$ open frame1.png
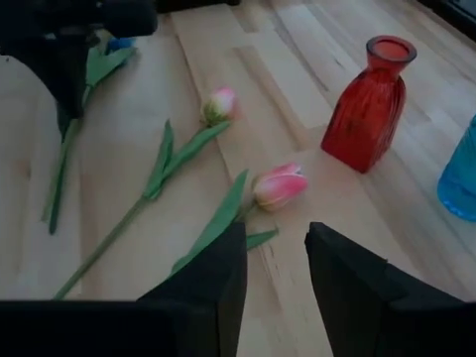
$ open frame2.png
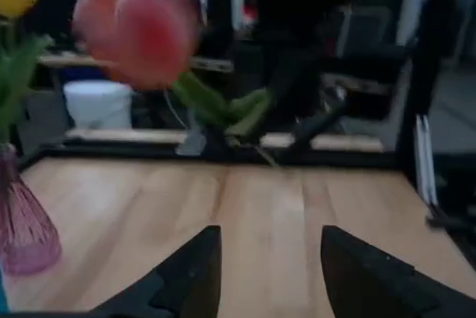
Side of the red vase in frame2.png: left.
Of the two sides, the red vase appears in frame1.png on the right.
